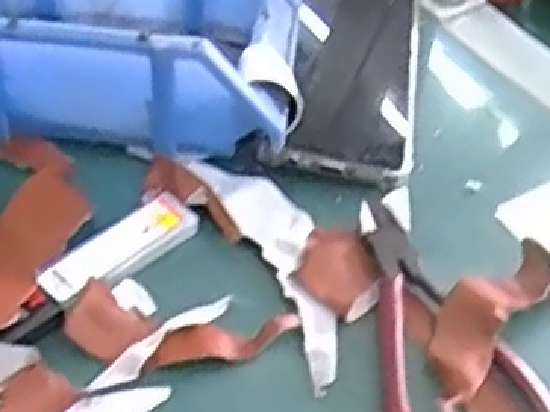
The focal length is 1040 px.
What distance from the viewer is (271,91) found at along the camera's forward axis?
0.52 m

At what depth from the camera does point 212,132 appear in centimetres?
52.6

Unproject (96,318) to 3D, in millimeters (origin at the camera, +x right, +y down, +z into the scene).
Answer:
(-78, 50, 455)

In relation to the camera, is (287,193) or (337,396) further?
(287,193)

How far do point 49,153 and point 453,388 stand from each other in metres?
0.24

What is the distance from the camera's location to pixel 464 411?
0.43 metres

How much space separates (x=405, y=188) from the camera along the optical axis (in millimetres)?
528

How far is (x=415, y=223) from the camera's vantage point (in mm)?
511

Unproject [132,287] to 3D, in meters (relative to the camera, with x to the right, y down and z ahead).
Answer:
(-0.065, 0.037, 0.472)

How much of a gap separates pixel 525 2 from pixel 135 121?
0.31 m

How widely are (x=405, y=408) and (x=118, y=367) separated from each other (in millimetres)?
121

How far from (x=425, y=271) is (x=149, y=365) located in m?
0.14

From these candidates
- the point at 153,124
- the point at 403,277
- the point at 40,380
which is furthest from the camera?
the point at 153,124

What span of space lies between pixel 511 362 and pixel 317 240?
10.8 centimetres

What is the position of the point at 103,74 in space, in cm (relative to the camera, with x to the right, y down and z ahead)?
(-8.4, -6.4, 50.8)

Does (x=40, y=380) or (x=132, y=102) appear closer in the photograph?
(x=40, y=380)

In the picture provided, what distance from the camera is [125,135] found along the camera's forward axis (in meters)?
0.55

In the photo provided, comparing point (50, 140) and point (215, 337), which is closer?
point (215, 337)

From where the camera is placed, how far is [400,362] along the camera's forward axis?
1.481ft

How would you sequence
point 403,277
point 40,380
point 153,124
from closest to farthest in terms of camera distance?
point 40,380
point 403,277
point 153,124

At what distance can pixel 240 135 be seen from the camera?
0.53 metres

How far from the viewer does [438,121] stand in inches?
22.43
